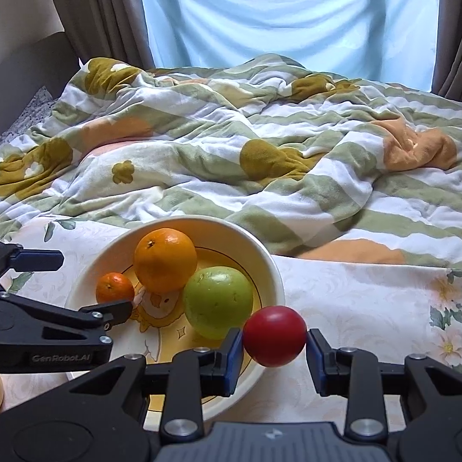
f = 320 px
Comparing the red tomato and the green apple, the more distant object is the green apple.
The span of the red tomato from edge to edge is 0.03 metres.
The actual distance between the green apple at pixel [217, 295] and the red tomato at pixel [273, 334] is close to 0.09 metres.
